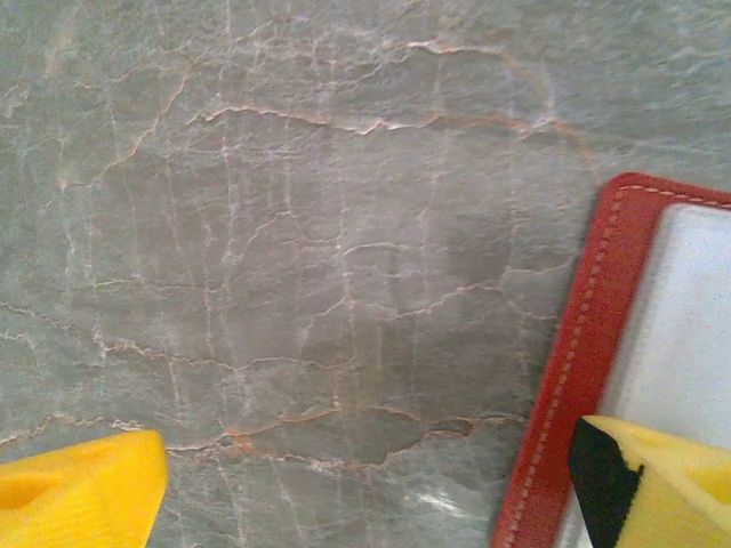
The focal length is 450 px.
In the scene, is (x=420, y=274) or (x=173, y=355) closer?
(x=420, y=274)

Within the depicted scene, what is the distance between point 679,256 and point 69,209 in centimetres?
18.1

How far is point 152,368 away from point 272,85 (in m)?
0.097

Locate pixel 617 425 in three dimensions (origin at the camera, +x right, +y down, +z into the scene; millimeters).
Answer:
(49, 29, 85)

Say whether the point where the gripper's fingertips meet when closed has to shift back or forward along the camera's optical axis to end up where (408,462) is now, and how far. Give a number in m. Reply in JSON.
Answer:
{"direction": "forward", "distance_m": 0.029}

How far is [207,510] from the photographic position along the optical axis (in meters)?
0.142

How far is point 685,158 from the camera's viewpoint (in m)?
0.101

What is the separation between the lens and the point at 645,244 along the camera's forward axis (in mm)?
104

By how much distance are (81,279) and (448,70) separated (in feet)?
0.444

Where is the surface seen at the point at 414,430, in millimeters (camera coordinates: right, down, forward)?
(15, 42, 122)

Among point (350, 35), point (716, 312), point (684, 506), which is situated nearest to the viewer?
point (684, 506)

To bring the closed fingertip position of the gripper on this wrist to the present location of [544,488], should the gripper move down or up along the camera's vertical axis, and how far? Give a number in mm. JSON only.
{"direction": "down", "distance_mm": 19}

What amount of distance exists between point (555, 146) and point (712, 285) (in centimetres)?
4.7

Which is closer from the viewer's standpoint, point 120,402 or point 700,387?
point 700,387

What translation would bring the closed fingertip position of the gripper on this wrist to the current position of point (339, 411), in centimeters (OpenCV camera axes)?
(-0.7, 0.4, 3.4)

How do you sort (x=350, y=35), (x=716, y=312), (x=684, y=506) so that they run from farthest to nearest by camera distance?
(x=350, y=35) → (x=716, y=312) → (x=684, y=506)

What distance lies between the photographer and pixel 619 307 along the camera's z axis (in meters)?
0.106

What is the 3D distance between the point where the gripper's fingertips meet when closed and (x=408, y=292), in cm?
4.2

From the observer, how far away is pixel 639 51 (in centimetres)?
10.3

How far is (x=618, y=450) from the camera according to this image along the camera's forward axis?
0.076m

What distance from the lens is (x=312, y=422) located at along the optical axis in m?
0.130

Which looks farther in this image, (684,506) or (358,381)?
(358,381)

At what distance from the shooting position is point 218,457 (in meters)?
0.140

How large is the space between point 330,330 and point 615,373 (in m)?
0.073

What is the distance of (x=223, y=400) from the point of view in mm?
139

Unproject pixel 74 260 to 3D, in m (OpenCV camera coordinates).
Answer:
(-0.098, -0.005, 0.153)

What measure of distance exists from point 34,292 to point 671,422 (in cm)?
19.9
